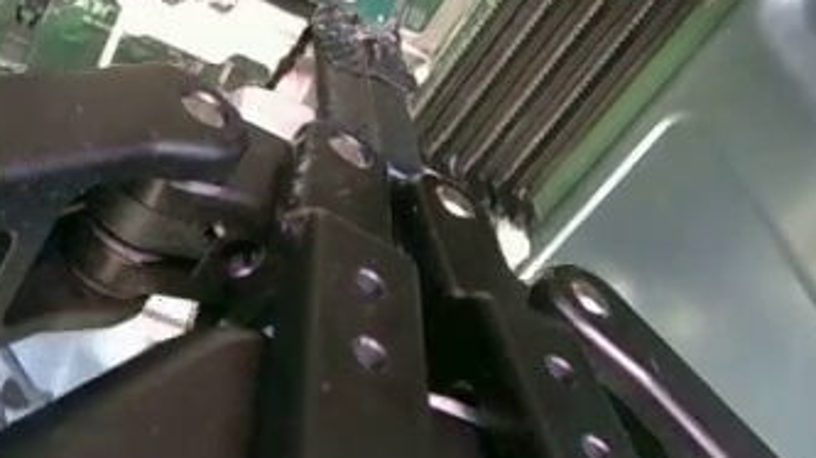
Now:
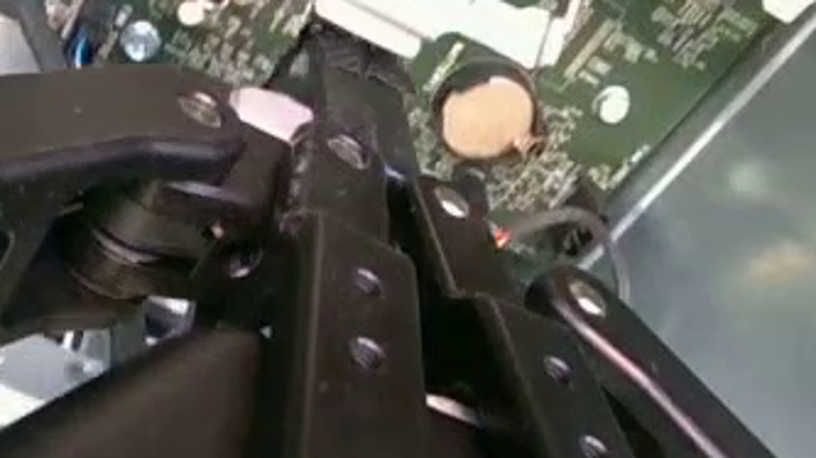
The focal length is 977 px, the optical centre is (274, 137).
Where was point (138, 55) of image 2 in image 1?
hidden
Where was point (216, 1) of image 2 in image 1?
hidden
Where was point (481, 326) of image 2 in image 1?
on the gripper
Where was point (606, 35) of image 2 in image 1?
hidden
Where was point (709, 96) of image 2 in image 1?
hidden
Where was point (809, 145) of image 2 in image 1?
hidden
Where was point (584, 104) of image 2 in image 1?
hidden
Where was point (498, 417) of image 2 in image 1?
on the gripper
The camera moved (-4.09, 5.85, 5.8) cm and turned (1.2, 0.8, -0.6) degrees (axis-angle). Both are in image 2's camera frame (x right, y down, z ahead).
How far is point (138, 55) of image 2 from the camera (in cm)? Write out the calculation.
Match in image 1: hidden, so can't triangulate
Depth by eye ~ 20.1 cm
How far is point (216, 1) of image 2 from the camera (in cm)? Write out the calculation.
Match in image 1: hidden, so can't triangulate
Depth by eye ~ 18.2 cm
